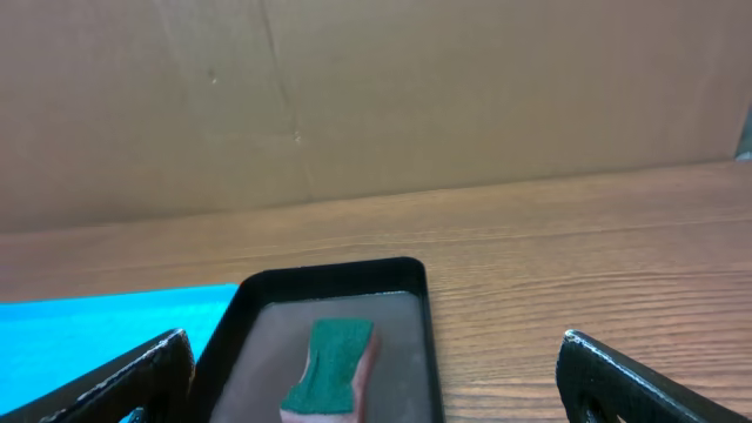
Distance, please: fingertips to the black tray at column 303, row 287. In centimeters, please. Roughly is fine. 32 cm
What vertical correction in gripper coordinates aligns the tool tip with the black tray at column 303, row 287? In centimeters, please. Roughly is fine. down: 17 cm
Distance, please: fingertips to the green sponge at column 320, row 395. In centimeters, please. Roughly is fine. 21 cm
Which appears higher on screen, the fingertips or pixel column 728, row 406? the fingertips
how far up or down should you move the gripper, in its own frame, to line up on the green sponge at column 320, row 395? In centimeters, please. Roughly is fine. down: 16 cm
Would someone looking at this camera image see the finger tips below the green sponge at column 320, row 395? no
